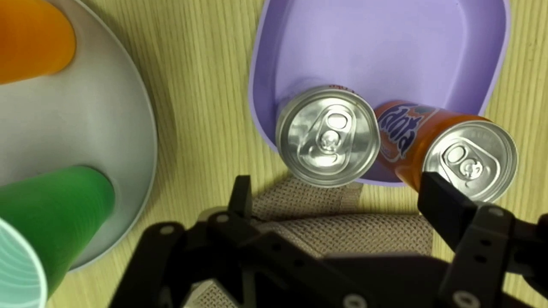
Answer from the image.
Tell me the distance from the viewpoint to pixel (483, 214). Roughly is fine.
12 centimeters
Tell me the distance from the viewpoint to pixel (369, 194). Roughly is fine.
29 centimeters
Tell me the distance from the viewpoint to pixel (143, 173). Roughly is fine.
27 centimeters
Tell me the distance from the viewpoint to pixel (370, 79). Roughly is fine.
27 centimeters
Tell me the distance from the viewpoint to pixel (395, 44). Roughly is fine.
26 centimeters
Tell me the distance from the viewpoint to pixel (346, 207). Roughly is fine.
29 centimeters
